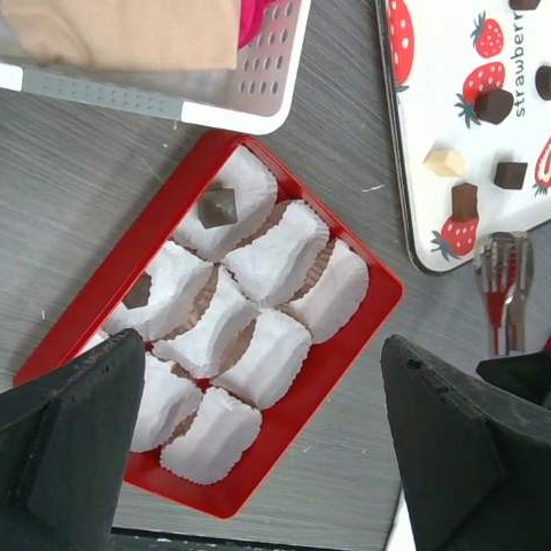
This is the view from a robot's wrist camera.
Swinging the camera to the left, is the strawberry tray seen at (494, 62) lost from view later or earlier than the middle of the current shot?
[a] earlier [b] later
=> [a] earlier
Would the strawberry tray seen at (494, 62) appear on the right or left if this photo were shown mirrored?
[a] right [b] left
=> [b] left
